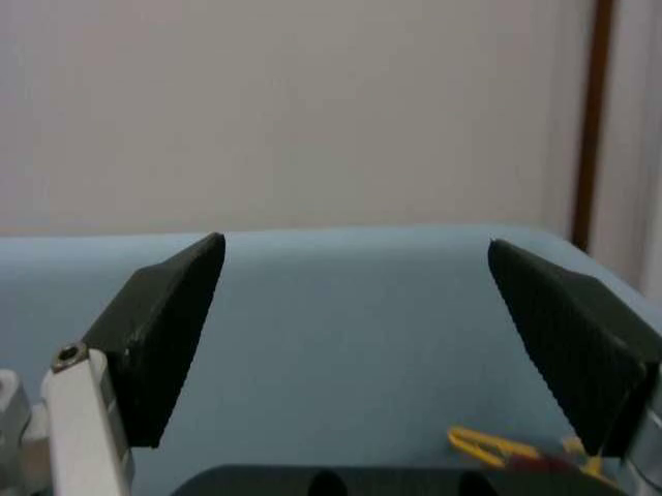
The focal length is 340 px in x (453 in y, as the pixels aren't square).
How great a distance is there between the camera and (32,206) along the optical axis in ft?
1.933

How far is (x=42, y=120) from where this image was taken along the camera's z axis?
622 millimetres

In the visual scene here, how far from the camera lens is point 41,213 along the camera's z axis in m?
0.593
